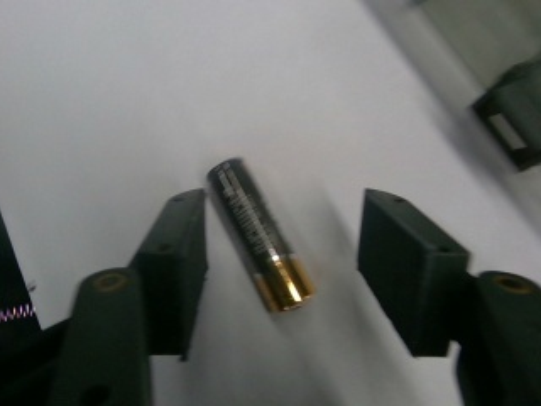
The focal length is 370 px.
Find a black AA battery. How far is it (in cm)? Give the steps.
Position in the image: (259, 232)
Endpoints: (221, 162), (294, 307)
Size in pixels = √((294 - 221)² + (307 - 162)²) = 162 px
Real size ≈ 5.0 cm
Distance from the camera = focal length · real size / size in pixels = 370 · 5.0 / 162 = 11.4 cm
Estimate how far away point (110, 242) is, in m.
0.128
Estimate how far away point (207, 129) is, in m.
0.134
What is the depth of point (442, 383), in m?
0.110
